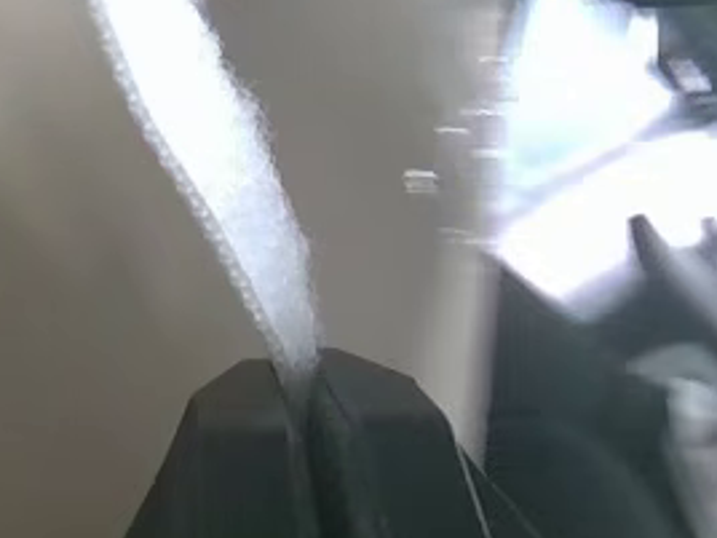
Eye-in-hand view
The depth at the surface at [472, 28] is 30.7 centimeters.
The actual distance between the surface at [440, 207] and the surface at [68, 322] is close to 11.8 centimeters.
Measured from the camera, the surface at [399, 496] is 6.9 centimeters away.
Measured from the camera, the surface at [100, 271] sits behind the surface at [325, 405] by 5.3 centimeters.
The surface at [440, 207] sits 22.9 centimeters from the camera.
The distance separating the surface at [325, 405] and the surface at [472, 28] is roughly 24.2 centimeters.
The direct distance between the surface at [399, 496] and the surface at [613, 381] works out to 94.5 centimeters.
The surface at [613, 381] has a depth from the camera of 98.3 centimeters.
